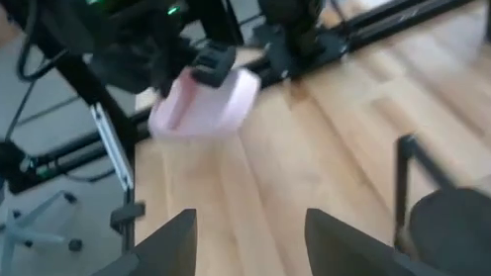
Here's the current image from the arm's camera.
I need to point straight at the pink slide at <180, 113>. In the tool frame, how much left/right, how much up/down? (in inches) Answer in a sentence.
Move the gripper 2.8 inches to the left and 1.4 inches down.
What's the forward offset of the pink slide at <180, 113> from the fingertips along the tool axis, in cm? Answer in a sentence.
The forward offset of the pink slide at <180, 113> from the gripper's fingertips along the gripper's pointing direction is 34.6 centimetres.
